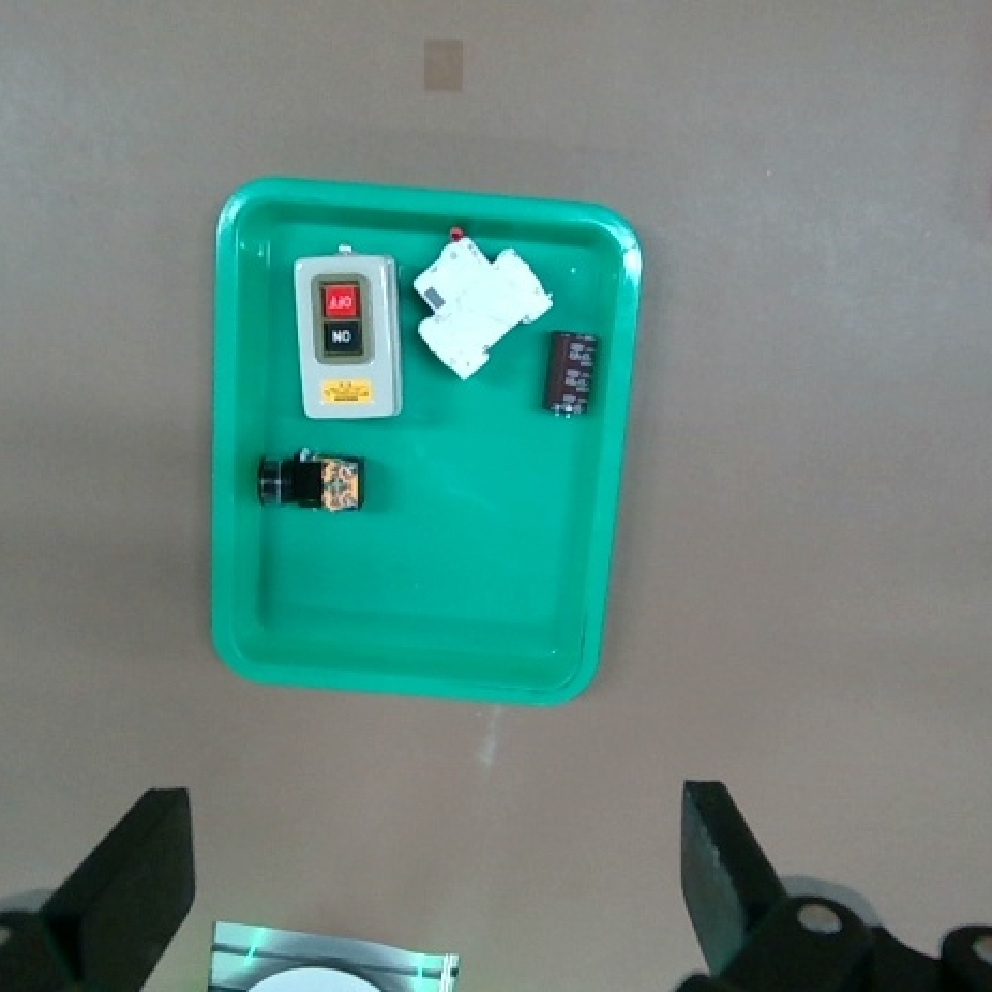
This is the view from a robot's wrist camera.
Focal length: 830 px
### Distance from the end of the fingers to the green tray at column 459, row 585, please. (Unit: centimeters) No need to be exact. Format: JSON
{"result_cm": 42}

